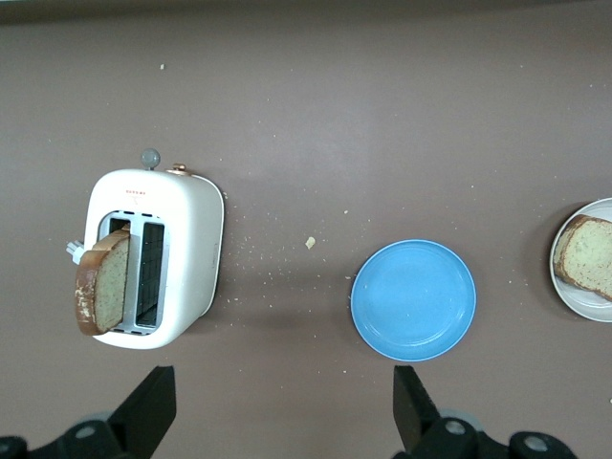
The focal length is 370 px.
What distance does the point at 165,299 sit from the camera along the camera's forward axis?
445 mm

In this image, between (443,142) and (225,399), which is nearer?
(443,142)

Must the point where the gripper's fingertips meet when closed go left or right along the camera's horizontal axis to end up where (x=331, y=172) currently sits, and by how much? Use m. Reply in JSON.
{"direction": "right", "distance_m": 0.046}

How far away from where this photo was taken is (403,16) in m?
0.565

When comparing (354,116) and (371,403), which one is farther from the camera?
(371,403)

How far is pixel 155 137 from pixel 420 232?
0.451 meters

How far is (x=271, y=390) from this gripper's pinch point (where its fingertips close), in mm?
507

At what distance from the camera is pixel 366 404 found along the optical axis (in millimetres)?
625

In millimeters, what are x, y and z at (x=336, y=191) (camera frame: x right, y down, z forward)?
(43, -66, 592)

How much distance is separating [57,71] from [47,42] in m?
0.045

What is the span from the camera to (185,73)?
57.8 cm

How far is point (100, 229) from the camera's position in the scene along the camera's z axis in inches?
17.45

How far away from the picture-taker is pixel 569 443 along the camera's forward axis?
2.048 feet

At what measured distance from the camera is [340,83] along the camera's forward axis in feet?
1.891

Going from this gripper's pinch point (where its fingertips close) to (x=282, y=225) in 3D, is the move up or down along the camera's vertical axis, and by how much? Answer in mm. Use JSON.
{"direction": "up", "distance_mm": 75}

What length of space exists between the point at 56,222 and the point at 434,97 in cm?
64.1

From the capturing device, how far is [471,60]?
0.570 meters

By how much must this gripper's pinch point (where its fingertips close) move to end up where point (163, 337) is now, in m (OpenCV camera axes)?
(-0.167, 0.065, 0.287)

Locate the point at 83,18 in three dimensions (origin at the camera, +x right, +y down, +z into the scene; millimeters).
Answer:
(-351, -334, 573)

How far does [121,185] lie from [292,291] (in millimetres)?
301

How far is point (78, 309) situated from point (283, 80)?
0.423 metres

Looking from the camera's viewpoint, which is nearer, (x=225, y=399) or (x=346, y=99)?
(x=346, y=99)

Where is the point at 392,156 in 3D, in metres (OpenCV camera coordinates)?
(0.132, -0.122, 0.586)

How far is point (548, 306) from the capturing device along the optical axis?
1.983ft

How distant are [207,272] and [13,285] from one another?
35.6 centimetres
